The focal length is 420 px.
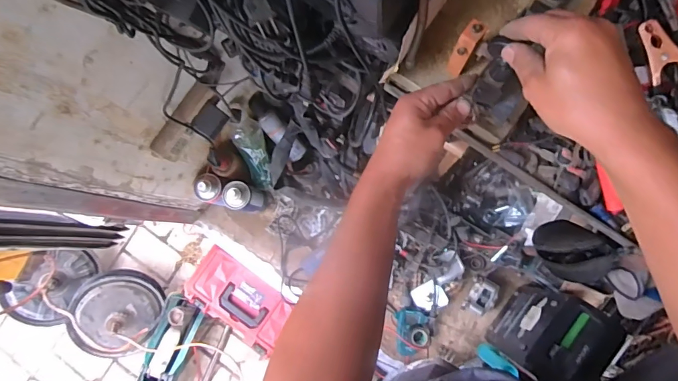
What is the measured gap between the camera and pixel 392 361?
1025mm

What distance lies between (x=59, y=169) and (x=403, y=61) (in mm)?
504

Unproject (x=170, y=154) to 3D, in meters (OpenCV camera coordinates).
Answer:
(-0.303, -0.066, 0.776)

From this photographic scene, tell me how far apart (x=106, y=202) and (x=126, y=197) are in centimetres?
3.9

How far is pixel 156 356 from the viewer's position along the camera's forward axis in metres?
1.28

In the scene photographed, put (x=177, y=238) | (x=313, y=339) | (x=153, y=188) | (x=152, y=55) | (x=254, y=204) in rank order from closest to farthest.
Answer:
1. (x=313, y=339)
2. (x=152, y=55)
3. (x=153, y=188)
4. (x=254, y=204)
5. (x=177, y=238)

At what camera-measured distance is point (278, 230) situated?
1.08 meters

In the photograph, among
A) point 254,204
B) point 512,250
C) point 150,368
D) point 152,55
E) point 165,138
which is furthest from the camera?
point 150,368

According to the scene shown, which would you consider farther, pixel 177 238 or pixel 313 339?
pixel 177 238

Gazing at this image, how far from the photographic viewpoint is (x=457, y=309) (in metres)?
1.00

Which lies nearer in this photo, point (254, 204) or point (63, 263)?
point (254, 204)

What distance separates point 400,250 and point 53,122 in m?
0.72

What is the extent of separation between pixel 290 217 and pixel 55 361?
1.03 m

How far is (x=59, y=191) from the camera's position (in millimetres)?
662

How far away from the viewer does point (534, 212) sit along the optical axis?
93.2cm

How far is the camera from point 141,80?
64.1 cm

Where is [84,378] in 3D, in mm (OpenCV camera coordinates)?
(-825, 612, 1417)

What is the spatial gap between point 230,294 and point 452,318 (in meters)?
0.62

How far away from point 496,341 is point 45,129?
0.90 m

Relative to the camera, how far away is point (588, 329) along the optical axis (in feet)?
2.33

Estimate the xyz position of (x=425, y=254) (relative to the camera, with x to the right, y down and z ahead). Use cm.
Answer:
(20.1, 14.8, 98.3)

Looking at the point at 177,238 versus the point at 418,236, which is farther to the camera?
the point at 177,238

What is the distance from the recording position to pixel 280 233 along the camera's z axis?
3.531 feet
